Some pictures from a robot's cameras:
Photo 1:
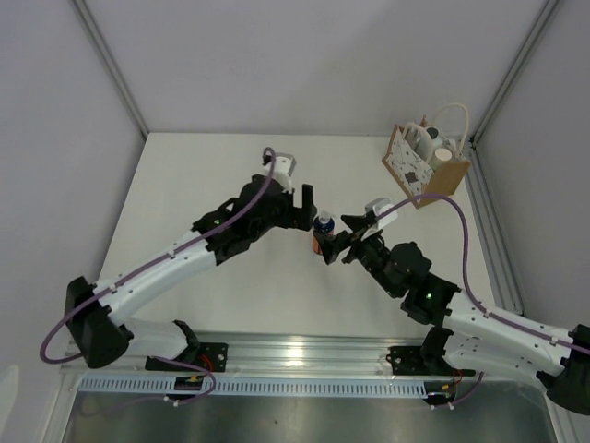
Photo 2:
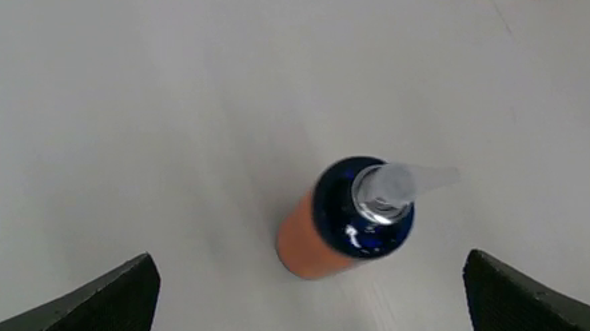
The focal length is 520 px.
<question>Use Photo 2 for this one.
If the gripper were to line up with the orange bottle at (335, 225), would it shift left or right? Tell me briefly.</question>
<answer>Confirmed: right.</answer>
